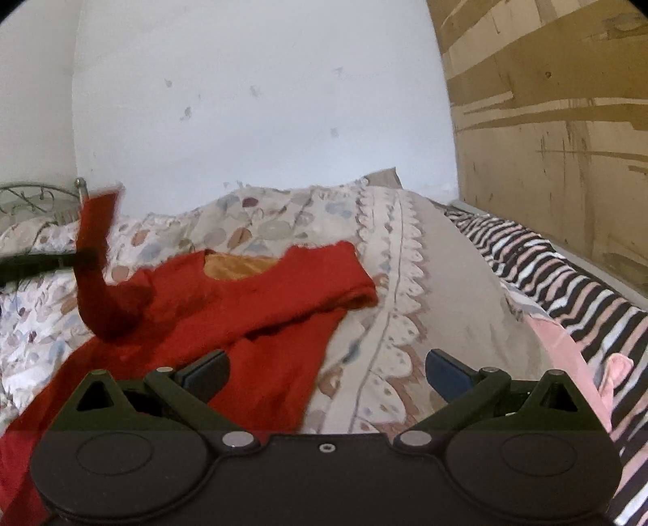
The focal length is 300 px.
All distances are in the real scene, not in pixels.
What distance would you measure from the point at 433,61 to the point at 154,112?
1487 millimetres

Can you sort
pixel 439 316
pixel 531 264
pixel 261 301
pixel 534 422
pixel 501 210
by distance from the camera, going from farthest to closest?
pixel 501 210
pixel 531 264
pixel 261 301
pixel 439 316
pixel 534 422

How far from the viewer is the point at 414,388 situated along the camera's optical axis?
193 millimetres

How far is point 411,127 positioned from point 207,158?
102.0cm

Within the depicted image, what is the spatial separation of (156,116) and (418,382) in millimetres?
1774

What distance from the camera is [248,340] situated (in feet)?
0.883

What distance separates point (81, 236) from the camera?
0.657 ft

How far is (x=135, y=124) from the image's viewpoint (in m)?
1.310

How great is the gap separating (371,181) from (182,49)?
1.293 metres

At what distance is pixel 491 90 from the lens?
78.7 cm

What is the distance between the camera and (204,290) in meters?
0.407

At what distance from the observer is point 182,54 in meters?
1.160

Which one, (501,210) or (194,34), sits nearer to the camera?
(501,210)

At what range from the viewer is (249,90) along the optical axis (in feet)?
4.097

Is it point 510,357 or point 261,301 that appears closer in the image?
point 510,357

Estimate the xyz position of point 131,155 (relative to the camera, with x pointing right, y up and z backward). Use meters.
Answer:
(-1.137, 0.713, -1.378)

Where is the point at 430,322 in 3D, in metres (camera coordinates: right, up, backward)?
(0.097, -0.042, -0.274)

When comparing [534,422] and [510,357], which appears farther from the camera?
[510,357]

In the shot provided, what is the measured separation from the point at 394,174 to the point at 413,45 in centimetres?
71.6

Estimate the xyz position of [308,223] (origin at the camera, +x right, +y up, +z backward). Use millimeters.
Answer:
(-39, 113, -618)

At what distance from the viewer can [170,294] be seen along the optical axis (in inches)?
16.08

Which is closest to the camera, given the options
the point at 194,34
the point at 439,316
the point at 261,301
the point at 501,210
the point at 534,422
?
the point at 534,422

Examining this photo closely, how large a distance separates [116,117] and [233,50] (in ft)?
2.692
